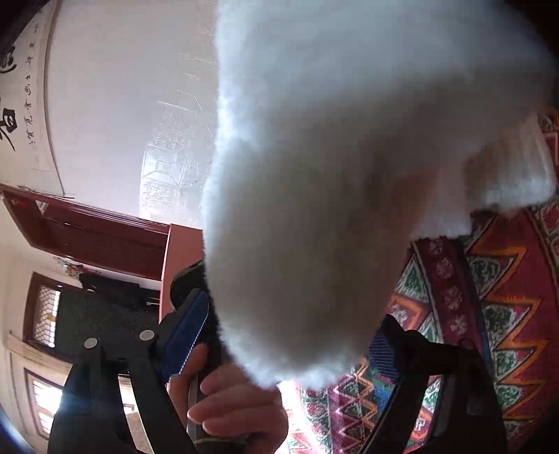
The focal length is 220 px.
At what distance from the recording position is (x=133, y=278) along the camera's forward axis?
5.401ft

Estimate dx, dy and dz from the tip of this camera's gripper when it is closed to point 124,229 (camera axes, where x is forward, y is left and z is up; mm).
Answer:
(1431, 1364, 63)

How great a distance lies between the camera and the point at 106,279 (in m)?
1.612

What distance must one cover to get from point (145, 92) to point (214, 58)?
0.773 ft

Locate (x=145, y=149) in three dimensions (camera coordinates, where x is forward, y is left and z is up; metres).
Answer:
(0.631, 0.480, 0.298)

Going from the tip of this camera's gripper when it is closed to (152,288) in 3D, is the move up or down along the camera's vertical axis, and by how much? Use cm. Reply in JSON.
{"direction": "down", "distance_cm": 48.6}

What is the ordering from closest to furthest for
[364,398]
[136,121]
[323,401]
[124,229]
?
[364,398] < [323,401] < [136,121] < [124,229]

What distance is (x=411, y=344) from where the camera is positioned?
6.5 centimetres

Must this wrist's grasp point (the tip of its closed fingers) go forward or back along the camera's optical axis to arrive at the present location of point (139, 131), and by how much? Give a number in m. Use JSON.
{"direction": "forward", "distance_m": 0.433}

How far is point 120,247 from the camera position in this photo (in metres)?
1.494

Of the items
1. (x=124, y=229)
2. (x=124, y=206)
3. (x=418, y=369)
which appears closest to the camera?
(x=418, y=369)

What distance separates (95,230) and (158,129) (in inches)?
58.05

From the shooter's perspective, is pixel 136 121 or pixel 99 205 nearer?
pixel 136 121

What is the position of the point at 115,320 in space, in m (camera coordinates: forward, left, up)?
(1.638, 1.704, -0.921)

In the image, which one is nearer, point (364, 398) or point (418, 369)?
point (418, 369)

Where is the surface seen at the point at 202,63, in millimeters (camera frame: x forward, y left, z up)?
(429, 207, 462)

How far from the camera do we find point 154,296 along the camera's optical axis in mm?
1849

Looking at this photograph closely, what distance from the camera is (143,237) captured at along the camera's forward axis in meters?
1.658

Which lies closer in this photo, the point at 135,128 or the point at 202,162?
the point at 135,128

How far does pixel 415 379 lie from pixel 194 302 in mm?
105

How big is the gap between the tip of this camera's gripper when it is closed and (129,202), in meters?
0.987

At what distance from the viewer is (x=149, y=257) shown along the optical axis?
5.335ft

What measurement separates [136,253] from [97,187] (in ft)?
3.380

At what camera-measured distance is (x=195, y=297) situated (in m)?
0.105

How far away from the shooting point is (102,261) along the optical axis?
136.0 cm

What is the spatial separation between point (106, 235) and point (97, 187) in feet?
3.377

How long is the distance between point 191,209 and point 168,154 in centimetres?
30.8
